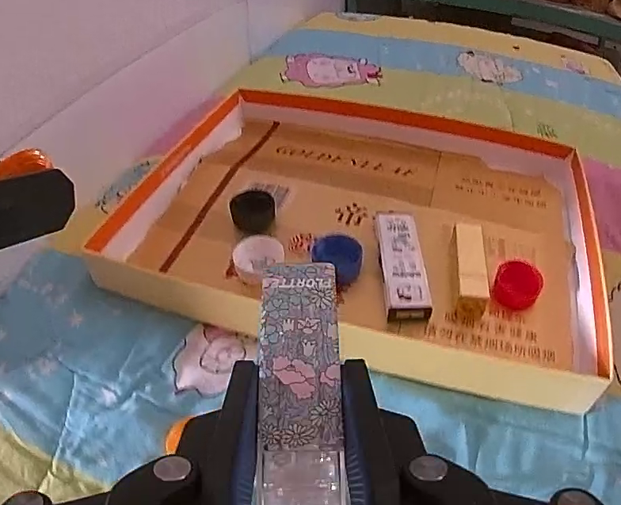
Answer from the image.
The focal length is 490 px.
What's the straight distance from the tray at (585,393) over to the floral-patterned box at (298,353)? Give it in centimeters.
17.2 cm.
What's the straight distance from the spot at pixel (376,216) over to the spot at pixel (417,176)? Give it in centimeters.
7.7 cm.
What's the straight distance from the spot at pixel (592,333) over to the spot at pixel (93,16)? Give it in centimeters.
40.2 cm.
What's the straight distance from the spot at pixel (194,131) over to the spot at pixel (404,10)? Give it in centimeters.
86.4 cm.
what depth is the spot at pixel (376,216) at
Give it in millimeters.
313 mm.
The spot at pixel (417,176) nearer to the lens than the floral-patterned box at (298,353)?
Nope.
